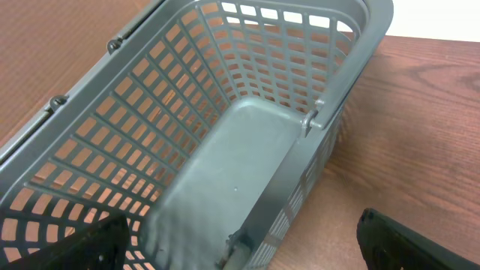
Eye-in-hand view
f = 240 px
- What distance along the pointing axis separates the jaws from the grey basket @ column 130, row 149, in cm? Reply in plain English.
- Along the gripper's pointing direction, the grey basket @ column 130, row 149 lies ahead of the fingertips by 26.0 centimeters.
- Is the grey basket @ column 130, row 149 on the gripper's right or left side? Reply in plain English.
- The grey basket @ column 130, row 149 is positioned to the gripper's left.
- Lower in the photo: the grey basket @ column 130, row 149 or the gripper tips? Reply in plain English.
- In the photo, the gripper tips appear lower than the grey basket @ column 130, row 149.
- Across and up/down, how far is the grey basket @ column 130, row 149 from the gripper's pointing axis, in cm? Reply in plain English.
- Aligning the claw with the grey basket @ column 130, row 149 in the gripper frame takes 17.4 centimeters left and 11.4 centimeters down.
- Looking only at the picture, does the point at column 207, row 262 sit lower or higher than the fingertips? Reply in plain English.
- In the picture, the point at column 207, row 262 appears lower than the fingertips.
